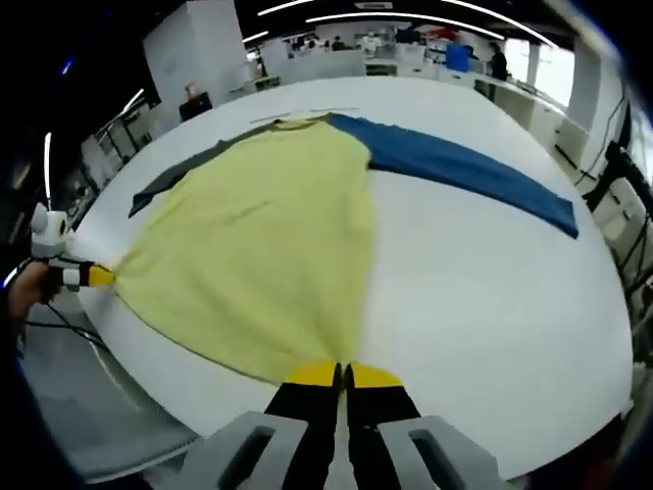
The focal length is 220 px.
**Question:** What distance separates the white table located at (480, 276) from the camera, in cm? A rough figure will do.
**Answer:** It's about 14 centimeters away.

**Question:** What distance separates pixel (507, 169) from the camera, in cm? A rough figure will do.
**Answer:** It's about 21 centimeters away.

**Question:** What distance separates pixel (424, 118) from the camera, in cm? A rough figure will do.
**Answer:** It's about 32 centimeters away.

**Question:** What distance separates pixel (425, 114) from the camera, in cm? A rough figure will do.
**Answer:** It's about 34 centimeters away.

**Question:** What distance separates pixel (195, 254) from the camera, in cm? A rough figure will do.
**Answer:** It's about 19 centimeters away.

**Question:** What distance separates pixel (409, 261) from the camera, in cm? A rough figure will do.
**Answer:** It's about 16 centimeters away.

